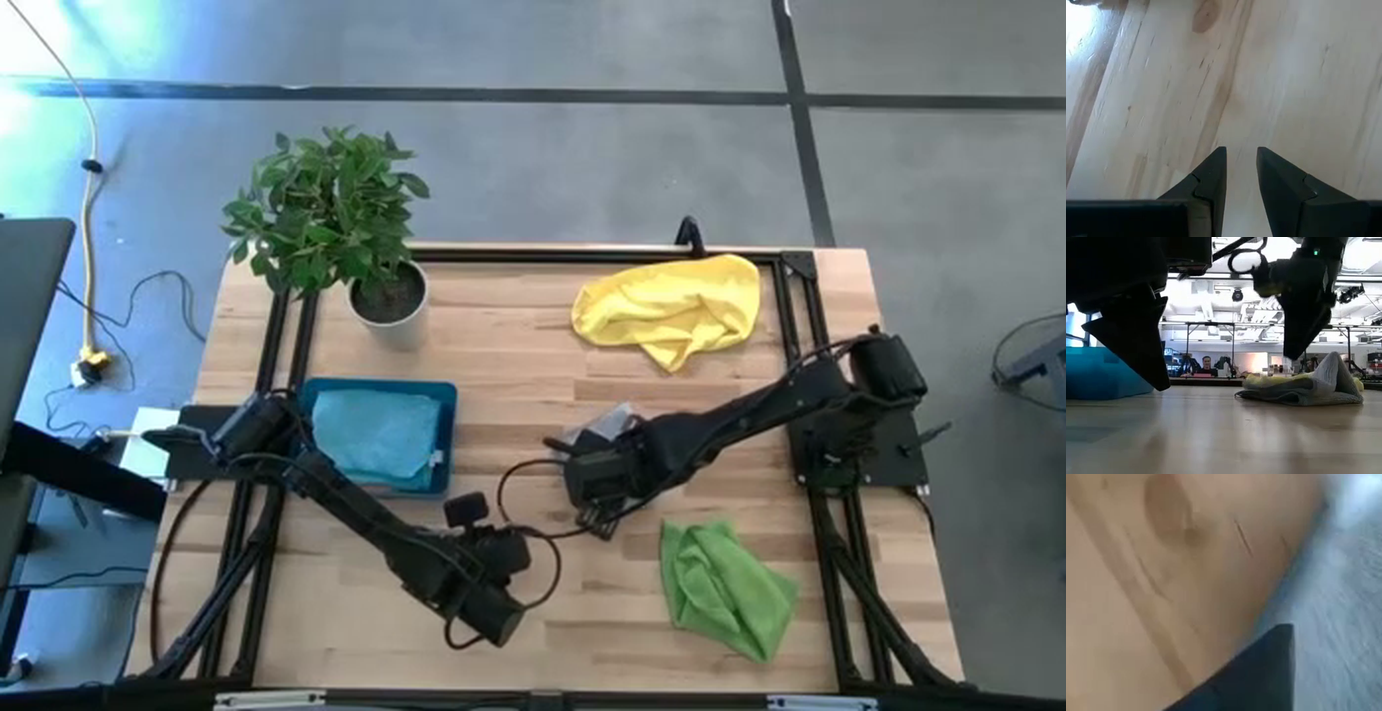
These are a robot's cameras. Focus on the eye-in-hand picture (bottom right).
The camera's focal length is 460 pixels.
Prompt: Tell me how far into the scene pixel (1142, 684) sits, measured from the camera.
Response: 182 mm

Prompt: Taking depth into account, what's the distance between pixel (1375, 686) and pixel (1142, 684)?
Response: 86 mm

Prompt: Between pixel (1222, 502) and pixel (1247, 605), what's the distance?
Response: 38 mm

